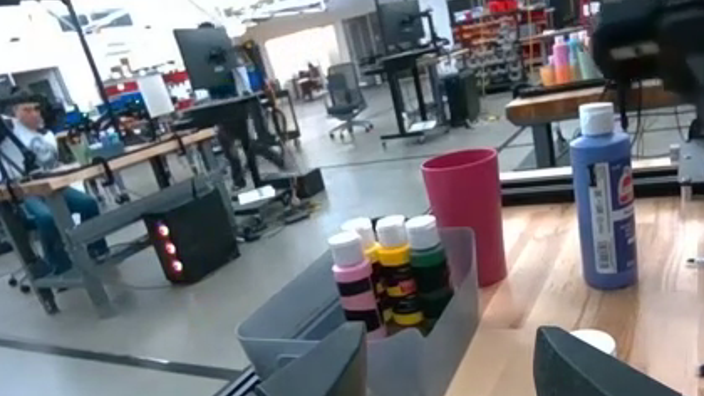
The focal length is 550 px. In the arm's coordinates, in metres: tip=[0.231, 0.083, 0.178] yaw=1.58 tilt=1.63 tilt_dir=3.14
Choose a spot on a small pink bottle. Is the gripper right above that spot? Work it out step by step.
Small pink bottle: at (352, 269)
Going straight down, the gripper lands: below the picture
Offset right in the picture ≈ -0.071 m
Offset up in the picture ≈ 0.335 m
Picture right, in the arm's axes = (cos(yaw), sin(yaw)) = (cos(1.58), sin(1.58)) = (-0.009, 1.000)
Picture up, in the arm's axes = (-sin(yaw), cos(yaw)) = (-1.000, -0.009)
Move = offset right * picture right + offset up * picture up = -0.071 * (-0.009, 1.000) + 0.335 * (-1.000, -0.009) = (-0.334, -0.074) m
Target = tip + move = (0.231, 0.083) + (-0.334, -0.074) = (-0.103, 0.009) m
Length of the move = sqrt((-0.334)^2 + (-0.074)^2) = 0.342 m
Lined up (within 0.02 m)? 0.342 >= 0.02, so no
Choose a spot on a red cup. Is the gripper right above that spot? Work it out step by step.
Red cup: at (460, 173)
Going straight down, the gripper lands: below the picture
Offset right in the picture ≈ 0.035 m
Offset up in the picture ≈ 0.413 m
Picture right, in the arm's axes = (cos(yaw), sin(yaw)) = (cos(1.58), sin(1.58)) = (-0.009, 1.000)
Picture up, in the arm's axes = (-sin(yaw), cos(yaw)) = (-1.000, -0.009)
Move = offset right * picture right + offset up * picture up = 0.035 * (-0.009, 1.000) + 0.413 * (-1.000, -0.009) = (-0.413, 0.031) m
Target = tip + move = (0.231, 0.083) + (-0.413, 0.031) = (-0.182, 0.114) m
Length of the move = sqrt((-0.413)^2 + 0.031^2) = 0.414 m
Lined up (within 0.02 m)? 0.414 >= 0.02, so no
